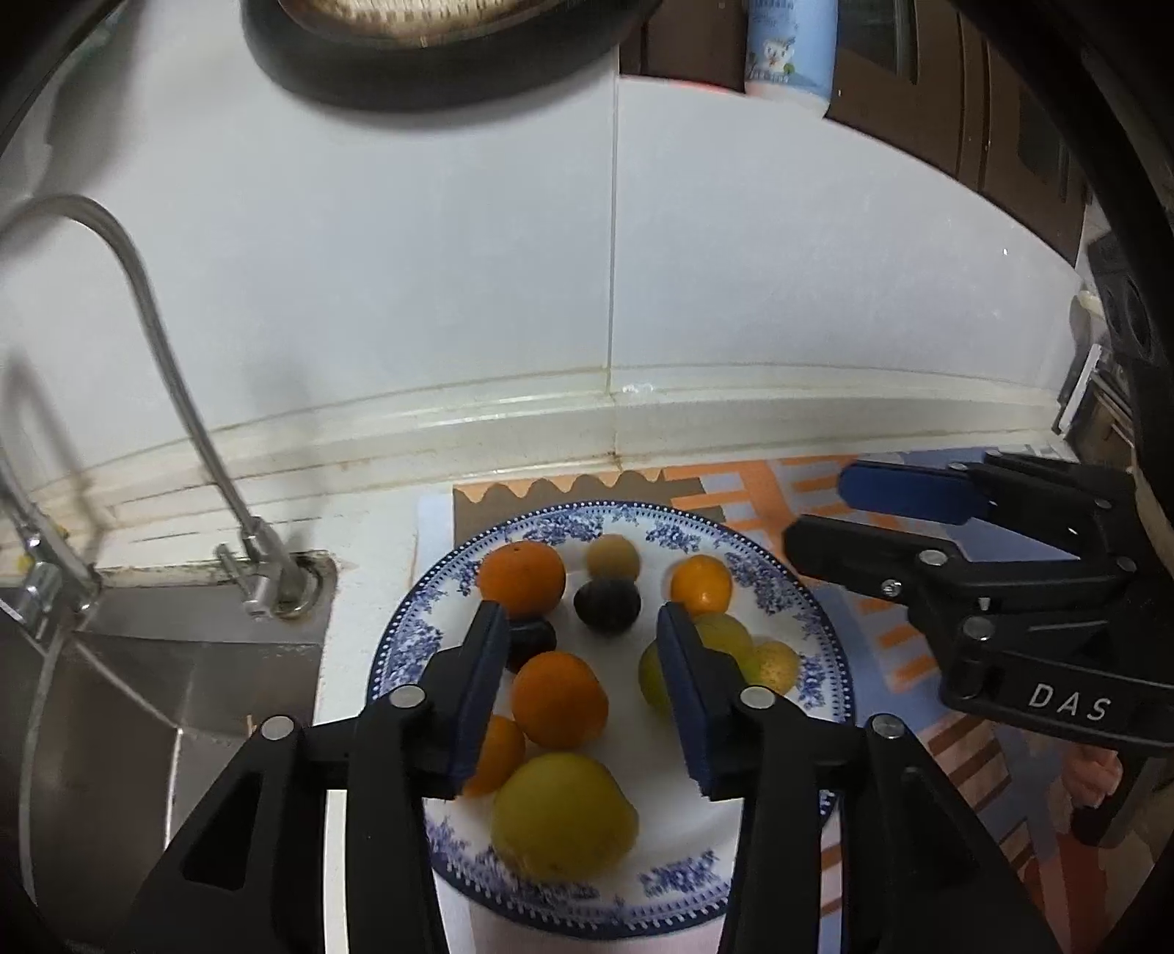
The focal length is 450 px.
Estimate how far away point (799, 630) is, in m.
0.199
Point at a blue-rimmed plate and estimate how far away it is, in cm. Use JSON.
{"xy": [674, 879], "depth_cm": 12.0}
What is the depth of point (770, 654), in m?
0.176
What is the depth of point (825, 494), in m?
0.284
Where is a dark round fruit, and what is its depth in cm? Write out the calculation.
Position in the image: (605, 604)
Edge pixels: (574, 606), (640, 606)
Apparent size = 640 - 574 = 66 px
True size ~ 3.0 cm
Distance from the camera = focal length * true size / apparent size = 450 * 3.0 / 66 = 20.5 cm
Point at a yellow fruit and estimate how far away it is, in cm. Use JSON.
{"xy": [564, 823], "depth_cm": 11.1}
